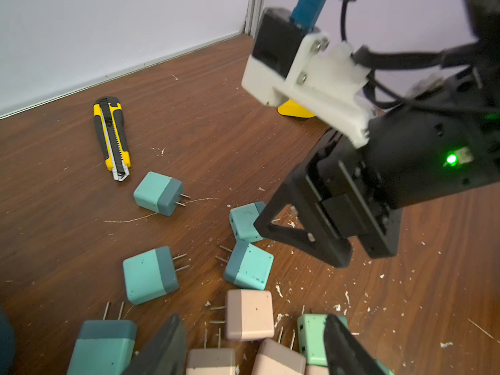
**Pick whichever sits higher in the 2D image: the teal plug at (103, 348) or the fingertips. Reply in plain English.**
In the 2D image, the fingertips appear higher than the teal plug at (103, 348).

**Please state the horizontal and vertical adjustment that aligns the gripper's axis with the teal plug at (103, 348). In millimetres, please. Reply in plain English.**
The gripper is lined up with the teal plug at (103, 348) once it moves 120 millimeters to the left and 104 millimeters down.

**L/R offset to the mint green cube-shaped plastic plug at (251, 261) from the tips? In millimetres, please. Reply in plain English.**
For the fingers to line up with the mint green cube-shaped plastic plug at (251, 261), the hand should shift 1 millimeter to the right.

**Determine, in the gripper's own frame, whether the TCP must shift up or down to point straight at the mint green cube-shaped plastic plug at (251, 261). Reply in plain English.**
In the end effector's frame, pointing straight at the mint green cube-shaped plastic plug at (251, 261) requires the gripper to move down.

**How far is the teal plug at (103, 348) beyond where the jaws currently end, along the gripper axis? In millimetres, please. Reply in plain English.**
Projected onto the approach axis, the distance from the fingertips to the teal plug at (103, 348) comes to 49 millimeters.

